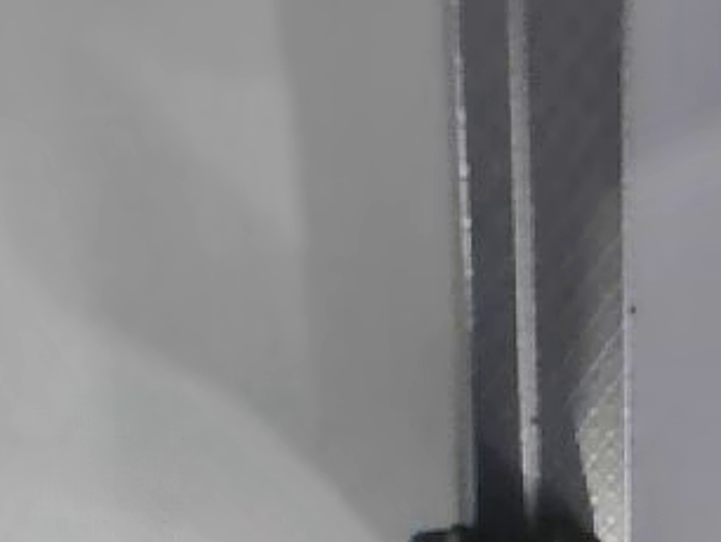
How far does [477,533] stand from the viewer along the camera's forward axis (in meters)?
0.114

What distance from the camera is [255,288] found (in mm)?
125

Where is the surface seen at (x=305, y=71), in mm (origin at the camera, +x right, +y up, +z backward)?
(-5, 20, -119)

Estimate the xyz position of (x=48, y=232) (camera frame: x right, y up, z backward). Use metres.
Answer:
(-0.032, 0.004, -0.126)

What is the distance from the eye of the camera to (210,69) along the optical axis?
12.0 centimetres

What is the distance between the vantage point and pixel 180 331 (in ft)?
0.418

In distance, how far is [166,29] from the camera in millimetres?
120

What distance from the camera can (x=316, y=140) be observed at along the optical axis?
0.121 m

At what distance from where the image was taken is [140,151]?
123 millimetres

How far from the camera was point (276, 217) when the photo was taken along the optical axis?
123 mm

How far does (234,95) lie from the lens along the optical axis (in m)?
0.121
